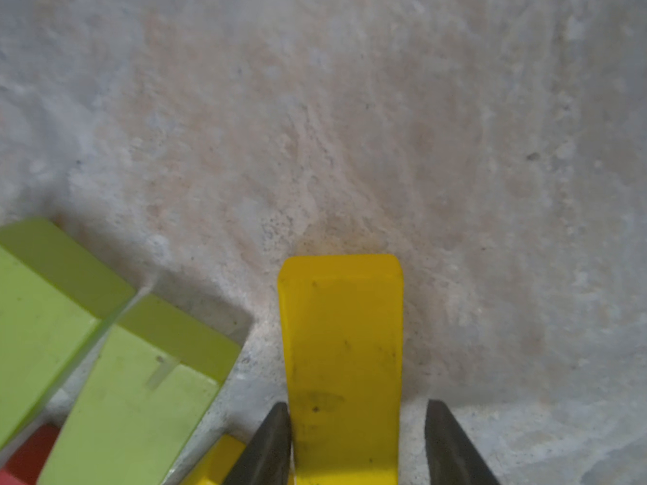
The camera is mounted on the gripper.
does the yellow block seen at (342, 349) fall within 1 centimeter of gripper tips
no

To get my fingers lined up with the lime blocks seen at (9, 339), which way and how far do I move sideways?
0.086 meters to the left

